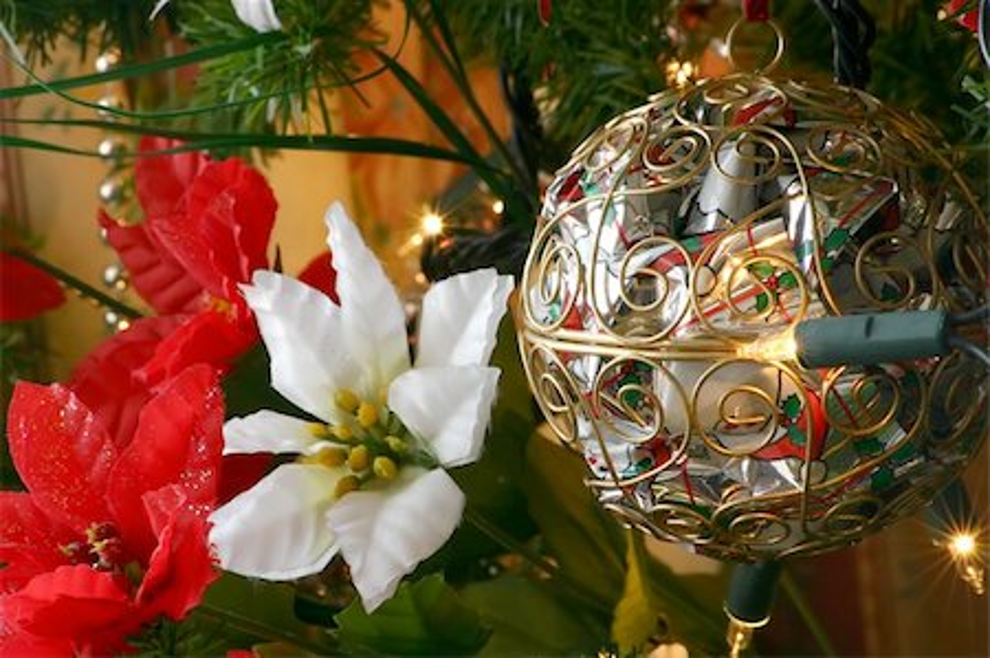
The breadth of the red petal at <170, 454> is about two centimetres.
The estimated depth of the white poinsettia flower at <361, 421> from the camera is forty-three centimetres.
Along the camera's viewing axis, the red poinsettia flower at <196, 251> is forty-eight centimetres out.
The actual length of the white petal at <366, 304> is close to four centimetres.
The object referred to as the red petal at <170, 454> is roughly four centimetres long.
